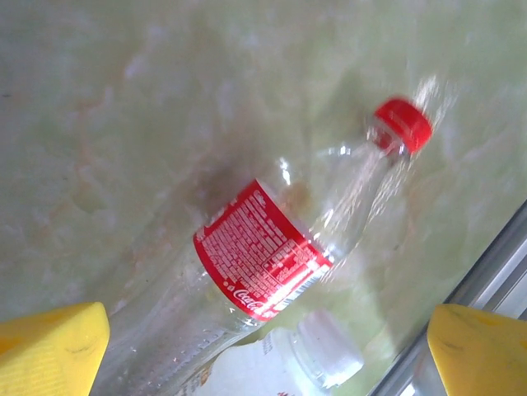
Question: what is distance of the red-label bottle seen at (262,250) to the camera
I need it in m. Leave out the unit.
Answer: 0.147

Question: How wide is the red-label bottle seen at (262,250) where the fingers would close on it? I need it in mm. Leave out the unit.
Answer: 55

